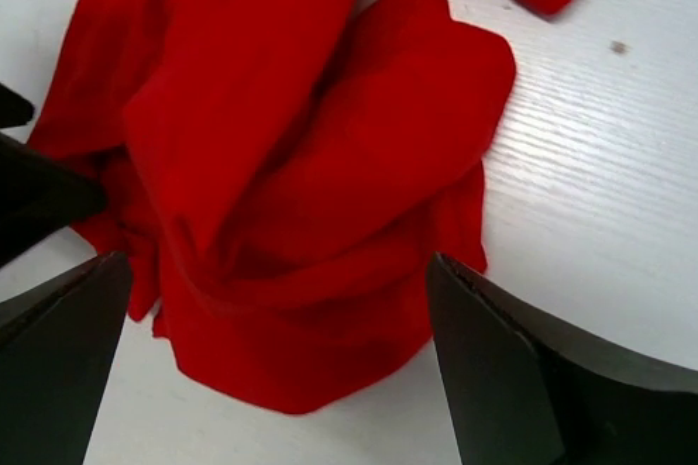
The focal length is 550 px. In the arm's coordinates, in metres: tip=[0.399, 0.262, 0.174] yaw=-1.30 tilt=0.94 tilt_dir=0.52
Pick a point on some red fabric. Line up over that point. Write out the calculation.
Red fabric: pixel (286, 145)
Going straight down, the gripper lands at: (341, 247)
Error right in the picture ≈ -0.016 m
Error up in the picture ≈ 0.038 m
Picture right, in the arm's axes = (cos(yaw), sin(yaw)) = (cos(-1.30), sin(-1.30)) = (0.267, -0.964)
Picture up, in the arm's axes = (-sin(yaw), cos(yaw)) = (0.964, 0.267)
Move = error right × picture right + error up × picture up = -0.016 × (0.267, -0.964) + 0.038 × (0.964, 0.267) = (0.032, 0.026) m
Target = tip + move = (0.399, 0.262) + (0.032, 0.026) = (0.431, 0.288) m
Length of the move = √(0.032² + 0.026²) = 0.041 m
Lined up to begin with (within 0.02 m)? 0.041 ≥ 0.02, so no
